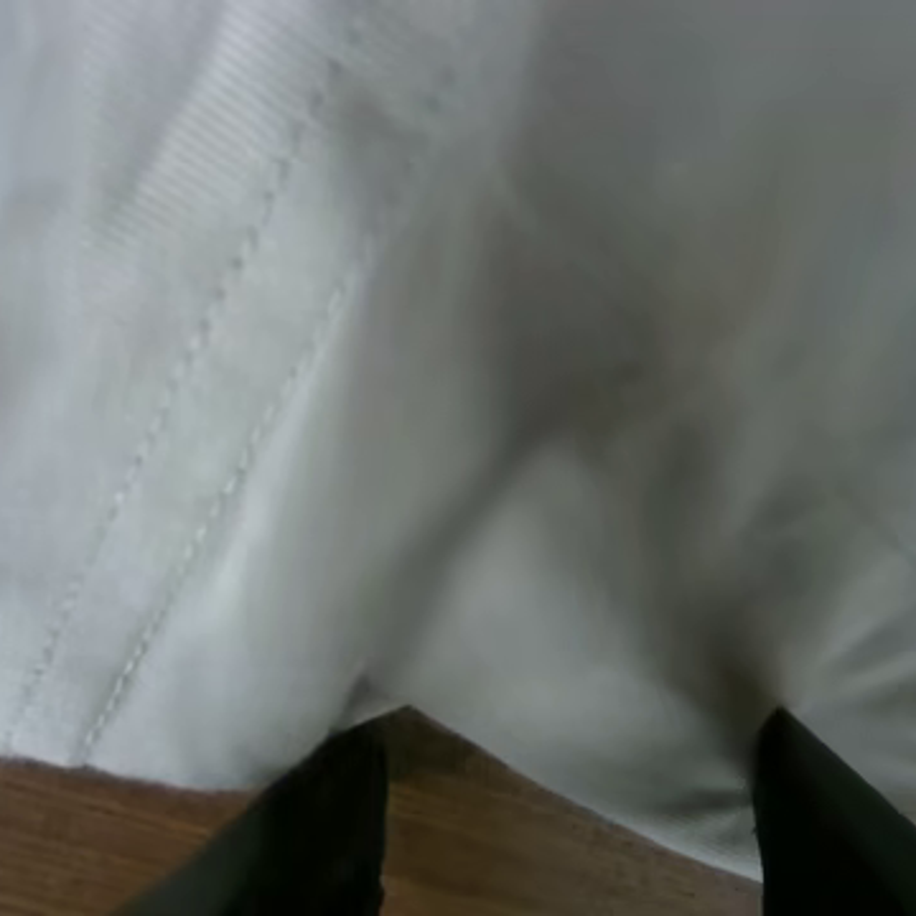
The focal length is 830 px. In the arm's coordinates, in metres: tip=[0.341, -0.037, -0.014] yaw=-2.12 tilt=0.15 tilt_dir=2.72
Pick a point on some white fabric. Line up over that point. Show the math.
White fabric: pixel (586, 372)
Spot straight below the gripper: (565, 741)
Error right in the image ≈ 0.002 m
Error up in the image ≈ 0.042 m
Image right, in the arm's axes = (cos(yaw), sin(yaw)) = (cos(-2.12), sin(-2.12)) = (-0.522, -0.853)
Image up, in the arm's axes = (-sin(yaw), cos(yaw)) = (0.853, -0.522)
Move = error right · image right + error up · image up = 0.002 · (-0.522, -0.853) + 0.042 · (0.853, -0.522) = (0.035, -0.024) m
New position = tip + move = (0.341, -0.037) + (0.035, -0.024) = (0.376, -0.061) m
Length of the move = √(0.035² + (-0.024)²) = 0.042 m
Lined up before moving (within 0.02 m)? 0.042 ≥ 0.02, so no
